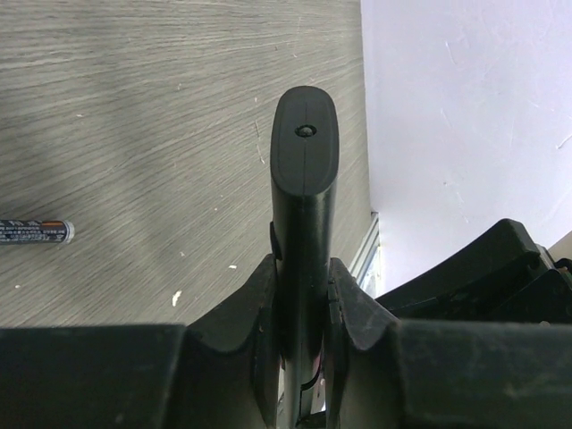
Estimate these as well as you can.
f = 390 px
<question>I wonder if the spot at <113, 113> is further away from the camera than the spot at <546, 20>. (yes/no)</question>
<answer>no</answer>
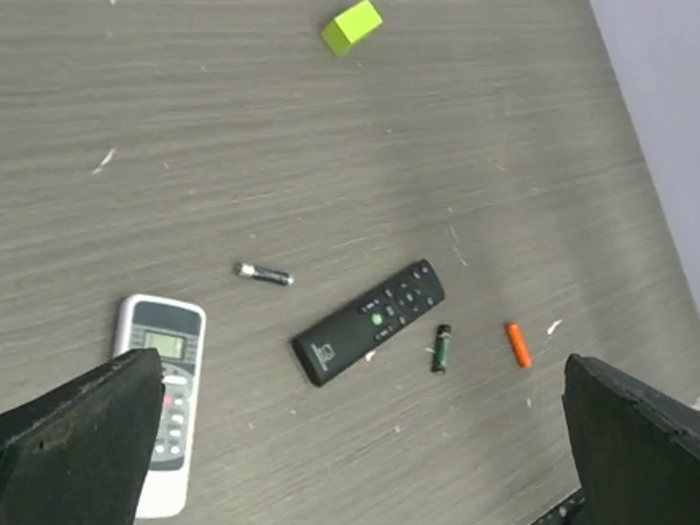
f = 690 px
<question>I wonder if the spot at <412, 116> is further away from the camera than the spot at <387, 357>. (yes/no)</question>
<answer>yes</answer>
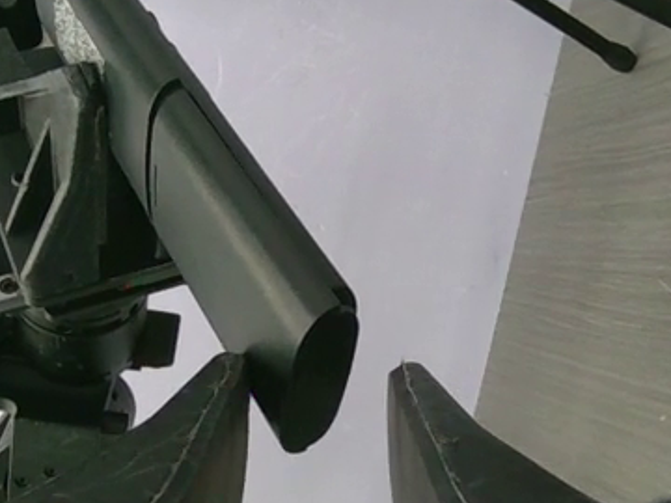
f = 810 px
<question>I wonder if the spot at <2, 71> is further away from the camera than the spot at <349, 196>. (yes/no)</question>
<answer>no</answer>
